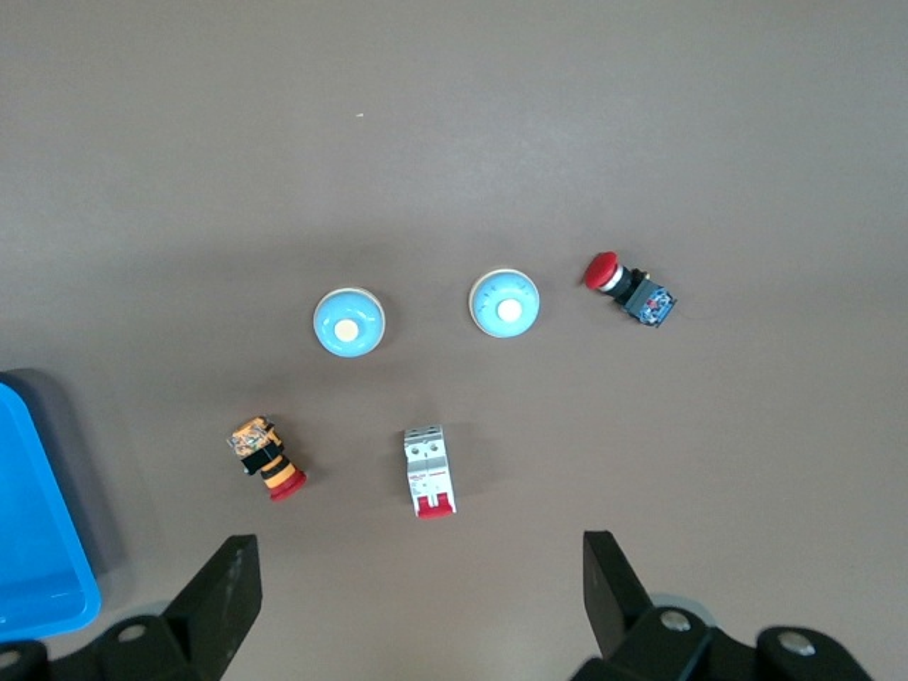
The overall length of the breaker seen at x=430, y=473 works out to 8.1 cm.
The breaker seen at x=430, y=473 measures 3.6 cm across.
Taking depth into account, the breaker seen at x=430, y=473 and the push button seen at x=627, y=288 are 24.0 cm apart.
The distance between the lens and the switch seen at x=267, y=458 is 50.5 cm.
